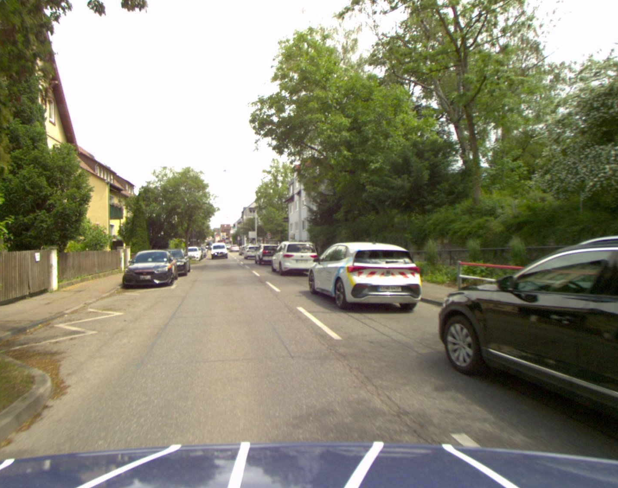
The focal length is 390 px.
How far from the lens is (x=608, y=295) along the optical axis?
3301 mm

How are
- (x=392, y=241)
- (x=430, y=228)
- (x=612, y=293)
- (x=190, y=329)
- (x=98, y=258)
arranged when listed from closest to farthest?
(x=612, y=293) → (x=190, y=329) → (x=98, y=258) → (x=430, y=228) → (x=392, y=241)

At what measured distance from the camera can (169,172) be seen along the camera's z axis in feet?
105

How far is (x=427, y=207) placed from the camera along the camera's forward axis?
67.0 ft

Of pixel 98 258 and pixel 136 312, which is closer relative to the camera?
pixel 136 312

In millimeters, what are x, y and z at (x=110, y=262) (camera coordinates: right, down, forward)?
(-10433, 983, 19291)

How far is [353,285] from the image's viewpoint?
863 cm

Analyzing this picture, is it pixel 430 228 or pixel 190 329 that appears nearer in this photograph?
pixel 190 329

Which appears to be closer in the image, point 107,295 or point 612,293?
point 612,293

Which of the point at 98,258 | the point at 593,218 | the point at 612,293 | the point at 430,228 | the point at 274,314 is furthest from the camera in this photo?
the point at 430,228

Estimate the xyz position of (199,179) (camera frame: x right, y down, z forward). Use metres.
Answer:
(-9.15, -5.34, 31.39)

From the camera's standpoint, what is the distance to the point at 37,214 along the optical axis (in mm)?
12807

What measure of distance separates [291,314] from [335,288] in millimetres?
1330

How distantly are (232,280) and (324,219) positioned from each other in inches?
646

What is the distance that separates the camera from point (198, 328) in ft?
24.6

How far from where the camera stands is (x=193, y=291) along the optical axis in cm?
1347

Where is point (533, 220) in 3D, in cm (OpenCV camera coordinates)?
(699, -75, 1392)

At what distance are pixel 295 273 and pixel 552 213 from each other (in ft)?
36.6

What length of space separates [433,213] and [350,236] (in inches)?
306

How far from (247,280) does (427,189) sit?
1040cm

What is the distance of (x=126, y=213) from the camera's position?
134 feet

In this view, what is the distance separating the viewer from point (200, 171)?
3178cm

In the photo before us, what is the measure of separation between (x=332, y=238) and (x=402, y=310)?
23.7 meters
